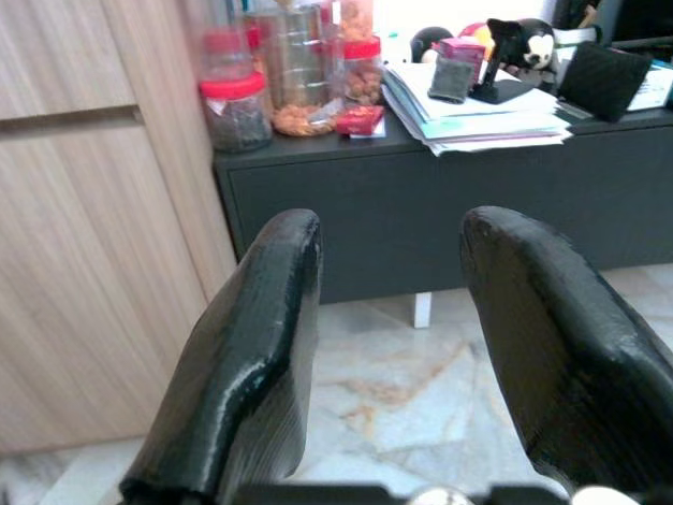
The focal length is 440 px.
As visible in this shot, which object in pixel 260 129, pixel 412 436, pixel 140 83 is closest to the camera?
pixel 140 83

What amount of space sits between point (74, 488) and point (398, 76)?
3.289 ft

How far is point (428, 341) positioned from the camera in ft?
3.576

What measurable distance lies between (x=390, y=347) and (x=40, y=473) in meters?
0.787

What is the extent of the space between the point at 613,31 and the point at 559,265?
1085mm

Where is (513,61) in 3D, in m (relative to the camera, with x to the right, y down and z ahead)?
(0.370, -0.401, 0.914)

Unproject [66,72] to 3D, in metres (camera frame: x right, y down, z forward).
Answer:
(-0.271, -0.180, 0.431)

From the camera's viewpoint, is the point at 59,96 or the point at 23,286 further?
the point at 23,286

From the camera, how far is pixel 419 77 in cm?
77.1

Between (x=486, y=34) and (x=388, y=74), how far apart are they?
9.56 inches

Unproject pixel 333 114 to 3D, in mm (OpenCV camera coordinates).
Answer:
(-9, -241, 760)

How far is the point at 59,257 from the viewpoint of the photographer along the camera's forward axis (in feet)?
1.862

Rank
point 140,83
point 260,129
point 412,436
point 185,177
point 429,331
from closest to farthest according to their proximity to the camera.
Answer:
point 140,83
point 185,177
point 260,129
point 412,436
point 429,331

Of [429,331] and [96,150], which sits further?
[429,331]

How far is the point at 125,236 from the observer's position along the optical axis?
0.559 m

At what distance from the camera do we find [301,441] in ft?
0.251

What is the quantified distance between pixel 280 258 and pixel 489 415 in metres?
0.979

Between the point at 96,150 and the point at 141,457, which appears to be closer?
the point at 141,457

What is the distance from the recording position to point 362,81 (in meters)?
0.811

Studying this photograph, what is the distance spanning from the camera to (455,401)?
3.143 feet

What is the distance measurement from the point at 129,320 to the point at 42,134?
0.959 ft

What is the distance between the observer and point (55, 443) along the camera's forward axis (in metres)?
0.830

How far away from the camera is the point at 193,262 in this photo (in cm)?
59.4
